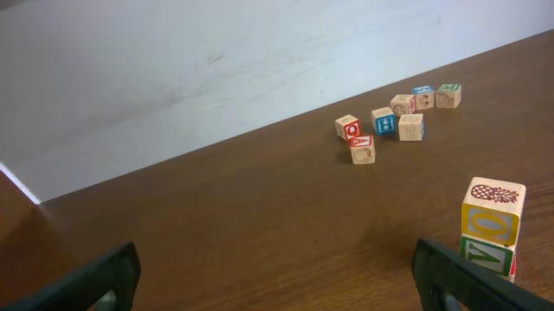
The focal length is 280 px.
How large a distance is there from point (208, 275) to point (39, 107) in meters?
0.516

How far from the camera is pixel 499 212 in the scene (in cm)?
17.8

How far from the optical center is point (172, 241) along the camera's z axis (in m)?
0.393

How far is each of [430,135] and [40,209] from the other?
80.7 centimetres

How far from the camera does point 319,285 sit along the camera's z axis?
270 mm

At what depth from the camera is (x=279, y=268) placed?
301 millimetres

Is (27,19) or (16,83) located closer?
(27,19)

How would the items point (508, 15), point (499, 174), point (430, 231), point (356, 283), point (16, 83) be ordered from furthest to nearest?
point (508, 15)
point (16, 83)
point (499, 174)
point (430, 231)
point (356, 283)

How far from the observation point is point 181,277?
0.331 metres

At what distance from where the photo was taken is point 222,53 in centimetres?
55.0

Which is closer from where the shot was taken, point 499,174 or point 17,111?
point 499,174

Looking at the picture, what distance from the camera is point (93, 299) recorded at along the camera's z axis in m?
0.071

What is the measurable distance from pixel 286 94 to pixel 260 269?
0.396 meters

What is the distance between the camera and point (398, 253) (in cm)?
27.4

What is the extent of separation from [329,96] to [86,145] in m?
0.539

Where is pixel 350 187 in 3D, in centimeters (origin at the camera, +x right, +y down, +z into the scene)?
(9.7, 4.2, 37.7)

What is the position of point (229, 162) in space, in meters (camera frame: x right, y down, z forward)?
(-0.091, 0.013, 0.539)

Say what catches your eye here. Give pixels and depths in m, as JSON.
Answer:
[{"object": "green block", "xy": [485, 255], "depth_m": 0.200}, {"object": "yellow block", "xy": [491, 216], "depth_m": 0.182}]
